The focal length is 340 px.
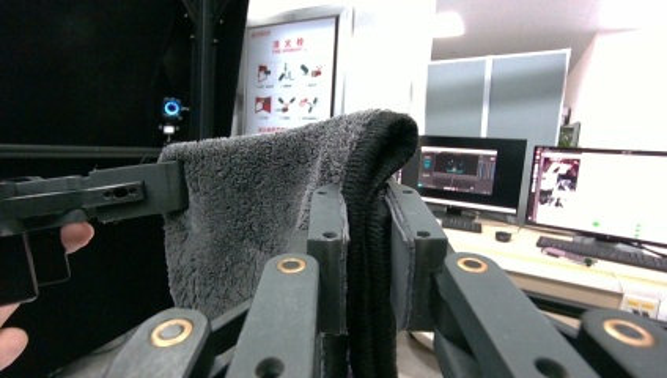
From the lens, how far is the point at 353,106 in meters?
1.564

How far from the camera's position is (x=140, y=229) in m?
1.569

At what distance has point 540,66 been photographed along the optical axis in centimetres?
167.2

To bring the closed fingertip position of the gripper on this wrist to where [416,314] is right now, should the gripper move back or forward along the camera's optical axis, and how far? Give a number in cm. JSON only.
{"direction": "back", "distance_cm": 3.3}

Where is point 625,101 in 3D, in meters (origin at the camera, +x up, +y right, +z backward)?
(0.900, 3.024, -3.509)

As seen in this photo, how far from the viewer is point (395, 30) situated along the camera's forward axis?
1798mm

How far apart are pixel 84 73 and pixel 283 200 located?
1.451 metres

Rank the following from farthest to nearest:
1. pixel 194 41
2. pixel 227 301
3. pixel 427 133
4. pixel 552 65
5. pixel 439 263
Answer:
1. pixel 427 133
2. pixel 552 65
3. pixel 194 41
4. pixel 227 301
5. pixel 439 263

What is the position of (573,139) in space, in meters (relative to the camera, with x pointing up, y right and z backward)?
(0.549, 2.684, -3.787)

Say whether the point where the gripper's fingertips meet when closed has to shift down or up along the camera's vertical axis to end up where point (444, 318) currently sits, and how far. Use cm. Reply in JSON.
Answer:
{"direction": "down", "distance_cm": 2.1}

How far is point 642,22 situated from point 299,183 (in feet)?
14.995

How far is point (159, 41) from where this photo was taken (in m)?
1.438

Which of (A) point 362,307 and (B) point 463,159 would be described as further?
(B) point 463,159

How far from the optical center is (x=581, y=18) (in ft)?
10.628

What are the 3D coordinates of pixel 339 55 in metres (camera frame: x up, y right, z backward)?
(0.580, 0.027, -1.493)

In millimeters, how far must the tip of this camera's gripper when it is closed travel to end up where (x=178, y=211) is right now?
107

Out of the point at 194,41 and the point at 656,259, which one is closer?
the point at 656,259

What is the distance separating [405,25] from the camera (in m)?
1.879

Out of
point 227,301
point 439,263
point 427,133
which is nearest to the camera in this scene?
point 439,263

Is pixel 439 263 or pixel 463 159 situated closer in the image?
pixel 439 263

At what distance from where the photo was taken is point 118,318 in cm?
156.9

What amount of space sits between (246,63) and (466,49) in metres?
2.701

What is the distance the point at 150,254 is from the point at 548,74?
211.6cm

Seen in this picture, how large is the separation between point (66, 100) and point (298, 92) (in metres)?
0.893

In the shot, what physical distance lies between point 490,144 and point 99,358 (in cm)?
210.0

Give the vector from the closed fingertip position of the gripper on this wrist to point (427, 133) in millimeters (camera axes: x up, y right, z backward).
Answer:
(335, 548, -1910)

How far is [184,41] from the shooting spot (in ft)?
5.009
